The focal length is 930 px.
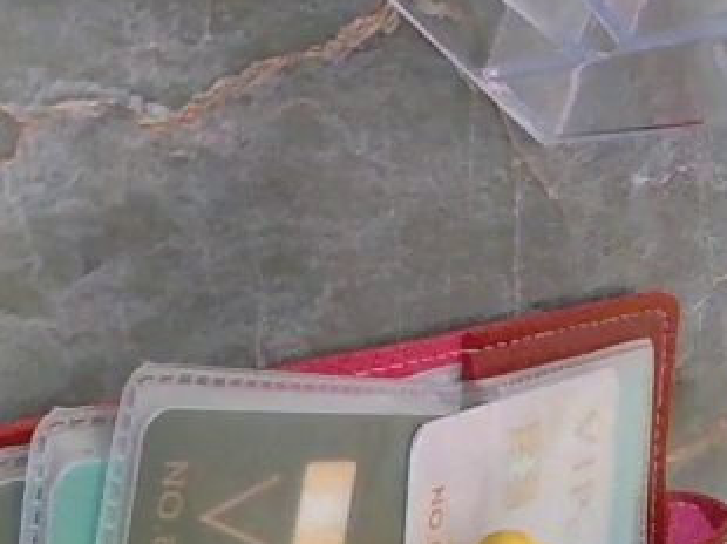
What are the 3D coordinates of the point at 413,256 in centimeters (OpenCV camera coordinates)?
(0.6, -0.2, 12.3)

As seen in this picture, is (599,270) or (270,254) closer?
(270,254)

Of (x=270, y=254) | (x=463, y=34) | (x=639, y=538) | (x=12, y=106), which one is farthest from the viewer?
(x=639, y=538)

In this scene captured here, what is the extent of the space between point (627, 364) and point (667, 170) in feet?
0.13

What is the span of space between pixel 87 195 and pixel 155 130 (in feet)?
0.03

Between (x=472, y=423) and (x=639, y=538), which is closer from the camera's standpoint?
(x=472, y=423)

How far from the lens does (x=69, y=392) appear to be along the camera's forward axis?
87mm

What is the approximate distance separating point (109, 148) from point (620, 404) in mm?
93

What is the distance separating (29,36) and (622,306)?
4.35 inches

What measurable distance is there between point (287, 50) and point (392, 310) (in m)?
0.04

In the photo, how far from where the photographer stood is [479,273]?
13.4 centimetres

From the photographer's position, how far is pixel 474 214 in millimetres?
132

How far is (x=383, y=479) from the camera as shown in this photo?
0.11 metres

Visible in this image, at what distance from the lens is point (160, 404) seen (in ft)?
0.29

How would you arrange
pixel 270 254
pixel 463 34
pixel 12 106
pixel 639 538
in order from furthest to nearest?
pixel 639 538 → pixel 463 34 → pixel 270 254 → pixel 12 106

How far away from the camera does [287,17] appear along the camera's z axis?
103 mm

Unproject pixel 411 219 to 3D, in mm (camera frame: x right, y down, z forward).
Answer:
(6, -7, 122)

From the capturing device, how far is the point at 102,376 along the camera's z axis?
0.293 feet

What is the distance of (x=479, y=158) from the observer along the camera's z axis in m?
0.13

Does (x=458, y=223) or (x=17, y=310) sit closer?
(x=17, y=310)

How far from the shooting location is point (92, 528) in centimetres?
8.3

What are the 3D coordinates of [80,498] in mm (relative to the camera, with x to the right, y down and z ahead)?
(-26, 21, 83)
